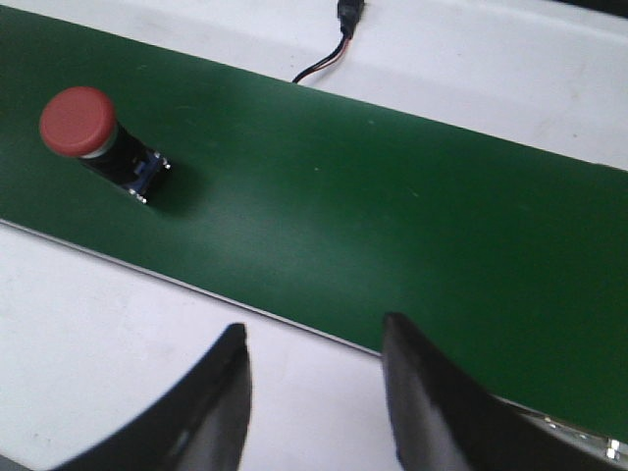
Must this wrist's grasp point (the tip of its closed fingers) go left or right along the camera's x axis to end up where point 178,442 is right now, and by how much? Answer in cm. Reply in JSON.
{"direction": "left", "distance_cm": 2.1}

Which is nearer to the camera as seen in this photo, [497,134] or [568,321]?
[568,321]

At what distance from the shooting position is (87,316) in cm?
36.3

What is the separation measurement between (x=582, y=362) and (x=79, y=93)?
11.81 inches

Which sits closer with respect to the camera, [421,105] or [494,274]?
[494,274]

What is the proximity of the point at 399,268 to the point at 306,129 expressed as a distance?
0.11 m

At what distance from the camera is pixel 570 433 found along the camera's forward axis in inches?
10.37

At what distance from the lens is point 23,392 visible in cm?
35.2

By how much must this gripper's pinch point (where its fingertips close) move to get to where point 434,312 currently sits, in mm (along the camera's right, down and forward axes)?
(68, 19, 161)

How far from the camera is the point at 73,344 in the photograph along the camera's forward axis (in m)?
0.36

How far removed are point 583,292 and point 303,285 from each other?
0.519 ft

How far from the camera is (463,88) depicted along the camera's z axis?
1.276 feet

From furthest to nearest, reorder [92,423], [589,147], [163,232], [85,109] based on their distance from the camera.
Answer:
[589,147]
[92,423]
[163,232]
[85,109]

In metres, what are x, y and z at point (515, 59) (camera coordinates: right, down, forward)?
(0.165, -0.133, 0.393)

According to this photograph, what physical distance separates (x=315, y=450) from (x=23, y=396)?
0.21 meters

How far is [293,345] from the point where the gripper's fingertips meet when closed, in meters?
0.24

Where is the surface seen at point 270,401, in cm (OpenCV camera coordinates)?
(-2.8, 12.4, 33.8)

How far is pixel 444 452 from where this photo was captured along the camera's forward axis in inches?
2.81

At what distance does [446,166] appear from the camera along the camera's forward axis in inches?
11.82

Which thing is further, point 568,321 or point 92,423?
point 92,423

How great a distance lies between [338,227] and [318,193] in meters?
0.03

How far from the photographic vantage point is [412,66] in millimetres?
398

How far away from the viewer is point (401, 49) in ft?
1.32

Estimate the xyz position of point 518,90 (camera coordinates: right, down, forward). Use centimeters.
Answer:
(16.4, -10.5, 38.5)

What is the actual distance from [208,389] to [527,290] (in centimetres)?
24.0

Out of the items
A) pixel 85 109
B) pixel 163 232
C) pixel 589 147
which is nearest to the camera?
pixel 85 109

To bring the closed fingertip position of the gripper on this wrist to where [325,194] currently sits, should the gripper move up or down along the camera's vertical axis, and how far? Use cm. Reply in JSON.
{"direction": "up", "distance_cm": 5.0}
